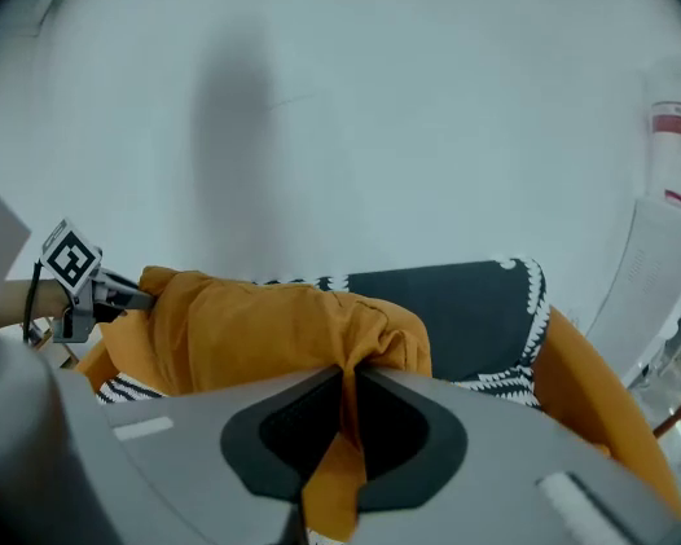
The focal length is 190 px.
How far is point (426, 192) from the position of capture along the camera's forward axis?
13.41 inches

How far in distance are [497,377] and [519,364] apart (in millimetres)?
67

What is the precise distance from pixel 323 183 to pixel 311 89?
0.178 meters

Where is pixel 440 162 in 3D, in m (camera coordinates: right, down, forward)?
(0.185, -0.206, 0.310)

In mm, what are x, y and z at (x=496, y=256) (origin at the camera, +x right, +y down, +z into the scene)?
(361, -36, 377)

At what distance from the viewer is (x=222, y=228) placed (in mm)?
432

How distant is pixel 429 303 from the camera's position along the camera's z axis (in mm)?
375

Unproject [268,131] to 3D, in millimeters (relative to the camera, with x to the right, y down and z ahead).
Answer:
(-142, -270, 320)

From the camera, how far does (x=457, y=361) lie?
0.385 meters

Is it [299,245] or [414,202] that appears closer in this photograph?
[414,202]

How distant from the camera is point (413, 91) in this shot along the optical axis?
25.6 centimetres

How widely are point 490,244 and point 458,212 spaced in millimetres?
111

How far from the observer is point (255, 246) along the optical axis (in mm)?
444

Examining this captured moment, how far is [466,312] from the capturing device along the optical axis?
1.188 ft

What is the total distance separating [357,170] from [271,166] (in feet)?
0.565

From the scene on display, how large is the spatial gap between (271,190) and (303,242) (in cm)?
12.8

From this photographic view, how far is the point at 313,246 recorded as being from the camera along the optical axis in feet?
1.396

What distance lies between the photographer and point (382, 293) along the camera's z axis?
0.395 m

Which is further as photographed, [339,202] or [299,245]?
[299,245]

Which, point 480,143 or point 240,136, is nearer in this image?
point 480,143

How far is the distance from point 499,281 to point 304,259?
17.01 inches
